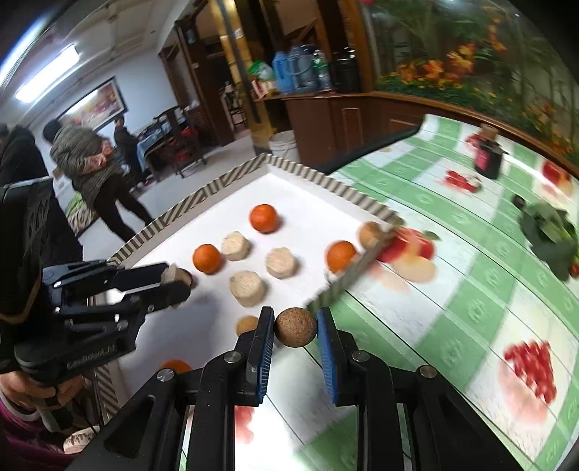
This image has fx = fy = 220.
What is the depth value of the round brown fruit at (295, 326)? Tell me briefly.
110 mm, roughly.
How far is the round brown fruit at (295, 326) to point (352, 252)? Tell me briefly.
96 mm or so.
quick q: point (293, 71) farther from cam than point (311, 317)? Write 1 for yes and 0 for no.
1
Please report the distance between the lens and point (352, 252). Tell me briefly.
The camera is 182 mm from point (352, 252).
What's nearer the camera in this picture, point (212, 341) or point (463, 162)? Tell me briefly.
Point (212, 341) is nearer.
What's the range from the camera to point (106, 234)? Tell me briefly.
Depth: 2212 mm.
